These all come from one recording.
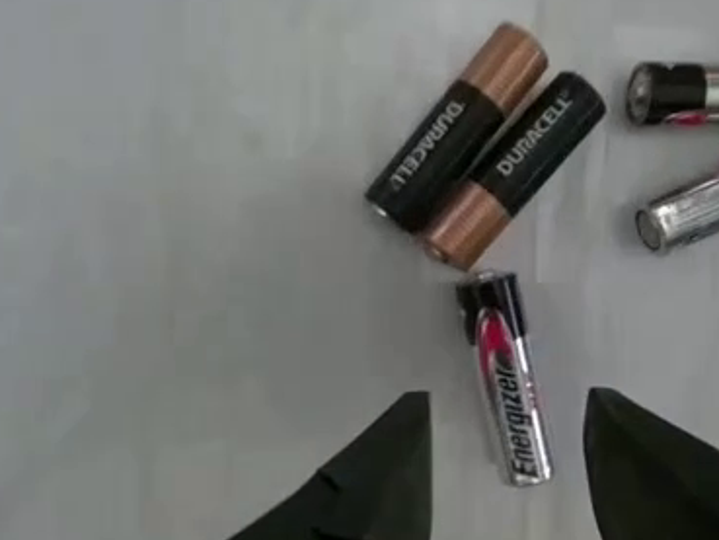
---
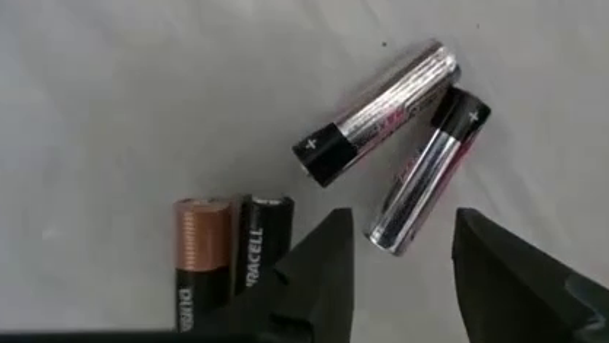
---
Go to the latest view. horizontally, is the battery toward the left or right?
Right.
